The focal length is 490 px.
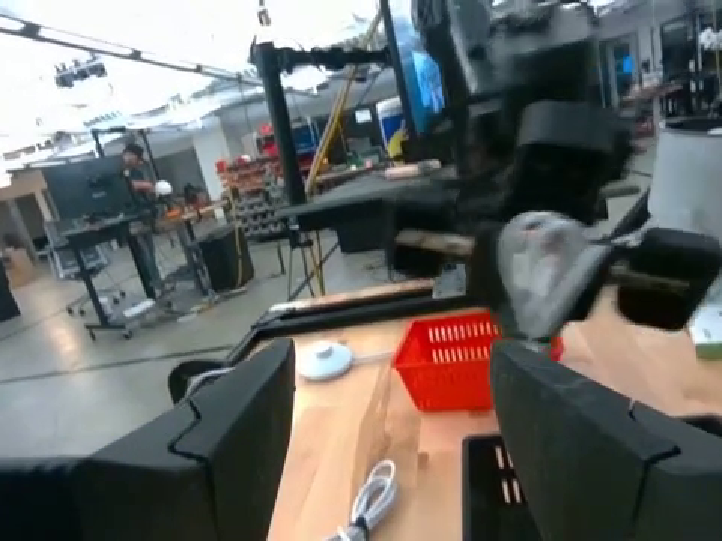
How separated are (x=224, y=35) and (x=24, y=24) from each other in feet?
5.064

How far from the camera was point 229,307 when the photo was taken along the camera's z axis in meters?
4.213

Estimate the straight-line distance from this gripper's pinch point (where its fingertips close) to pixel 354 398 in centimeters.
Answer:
43.4

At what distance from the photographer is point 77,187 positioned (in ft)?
12.268

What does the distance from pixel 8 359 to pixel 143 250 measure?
1.543 metres

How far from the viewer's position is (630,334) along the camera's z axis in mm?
523

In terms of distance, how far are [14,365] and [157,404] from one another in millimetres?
2075

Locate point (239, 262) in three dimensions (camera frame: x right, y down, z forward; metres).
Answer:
(-1.112, -0.076, 4.450)

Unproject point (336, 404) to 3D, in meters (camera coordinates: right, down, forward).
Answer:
(-0.027, 0.146, 0.526)

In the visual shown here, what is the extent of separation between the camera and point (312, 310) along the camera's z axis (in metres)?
0.823

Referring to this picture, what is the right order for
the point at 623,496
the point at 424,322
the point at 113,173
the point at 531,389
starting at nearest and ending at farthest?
the point at 623,496
the point at 531,389
the point at 424,322
the point at 113,173

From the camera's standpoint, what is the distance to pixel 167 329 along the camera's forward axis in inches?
158.97

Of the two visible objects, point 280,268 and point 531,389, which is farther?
point 280,268

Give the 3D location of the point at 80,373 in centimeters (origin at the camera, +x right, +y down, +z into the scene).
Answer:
(-207.9, 76.3, 353.1)

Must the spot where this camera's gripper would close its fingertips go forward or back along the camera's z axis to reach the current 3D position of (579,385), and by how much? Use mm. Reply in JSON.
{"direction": "back", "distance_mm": 29}

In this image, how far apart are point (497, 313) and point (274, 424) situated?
0.222 meters

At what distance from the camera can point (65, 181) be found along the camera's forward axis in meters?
3.680

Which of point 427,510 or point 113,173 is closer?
point 427,510

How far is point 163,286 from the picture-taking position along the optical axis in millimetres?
4432

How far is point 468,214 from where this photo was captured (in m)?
0.307

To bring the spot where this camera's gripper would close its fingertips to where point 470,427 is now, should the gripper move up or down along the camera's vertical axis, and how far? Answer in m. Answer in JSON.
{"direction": "down", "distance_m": 0.118}

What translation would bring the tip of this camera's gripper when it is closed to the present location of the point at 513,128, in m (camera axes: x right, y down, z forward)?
(0.096, -0.117, 0.224)

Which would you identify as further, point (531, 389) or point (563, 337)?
point (563, 337)

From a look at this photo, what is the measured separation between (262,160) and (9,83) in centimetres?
241.9

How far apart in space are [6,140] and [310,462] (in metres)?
5.468

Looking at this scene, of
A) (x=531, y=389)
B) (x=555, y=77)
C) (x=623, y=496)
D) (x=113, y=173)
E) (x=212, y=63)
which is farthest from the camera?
(x=212, y=63)

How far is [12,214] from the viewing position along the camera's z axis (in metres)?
4.729
